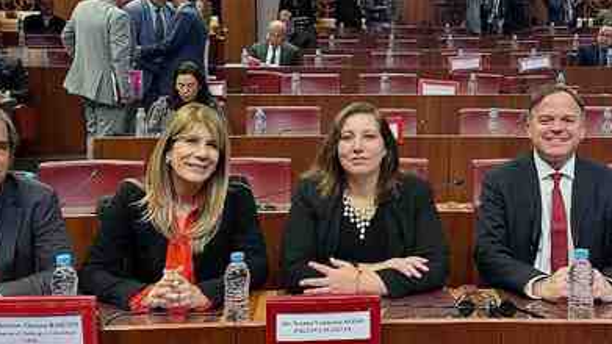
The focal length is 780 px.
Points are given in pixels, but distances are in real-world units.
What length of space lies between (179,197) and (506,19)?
9.29 meters

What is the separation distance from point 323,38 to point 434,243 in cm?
810

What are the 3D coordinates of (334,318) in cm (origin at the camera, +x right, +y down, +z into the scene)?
(6, 31, 168)

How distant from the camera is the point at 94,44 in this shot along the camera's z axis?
213 inches

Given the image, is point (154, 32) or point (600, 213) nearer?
point (600, 213)

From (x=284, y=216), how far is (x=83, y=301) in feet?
4.53

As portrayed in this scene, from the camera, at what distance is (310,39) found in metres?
8.82

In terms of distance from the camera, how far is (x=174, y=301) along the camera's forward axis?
76.2 inches

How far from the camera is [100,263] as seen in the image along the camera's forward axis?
224 centimetres

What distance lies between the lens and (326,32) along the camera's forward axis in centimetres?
1132

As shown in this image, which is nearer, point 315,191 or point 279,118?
point 315,191

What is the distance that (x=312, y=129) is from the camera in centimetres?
469

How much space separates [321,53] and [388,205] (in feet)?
20.1

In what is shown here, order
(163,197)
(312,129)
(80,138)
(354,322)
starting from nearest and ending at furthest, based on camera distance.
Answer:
1. (354,322)
2. (163,197)
3. (312,129)
4. (80,138)

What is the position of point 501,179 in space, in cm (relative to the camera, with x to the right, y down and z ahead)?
(62, 2, 242)

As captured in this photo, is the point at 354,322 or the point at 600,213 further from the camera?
the point at 600,213

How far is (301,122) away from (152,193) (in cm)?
258

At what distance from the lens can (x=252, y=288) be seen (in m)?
2.29

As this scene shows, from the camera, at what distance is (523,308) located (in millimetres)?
1855

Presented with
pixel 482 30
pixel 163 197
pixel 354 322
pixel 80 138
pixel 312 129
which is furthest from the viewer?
pixel 482 30

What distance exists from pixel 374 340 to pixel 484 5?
967 centimetres

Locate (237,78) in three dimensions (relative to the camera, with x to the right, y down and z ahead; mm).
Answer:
(-609, -833, 6987)

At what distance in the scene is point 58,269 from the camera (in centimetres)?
210
